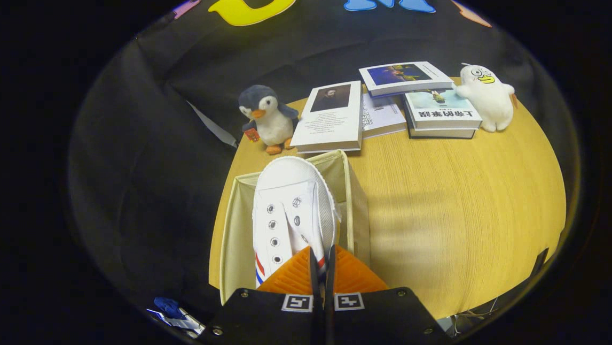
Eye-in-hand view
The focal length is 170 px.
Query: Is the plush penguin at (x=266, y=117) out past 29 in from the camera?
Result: No.
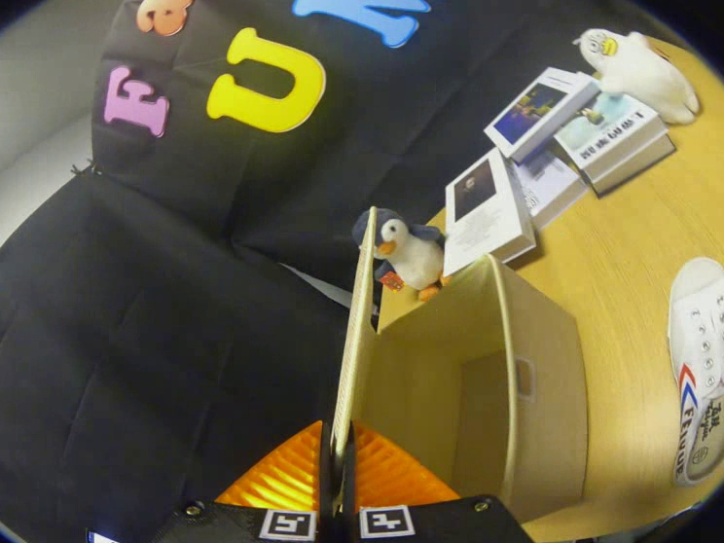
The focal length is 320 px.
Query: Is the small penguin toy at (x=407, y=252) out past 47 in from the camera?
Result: No.
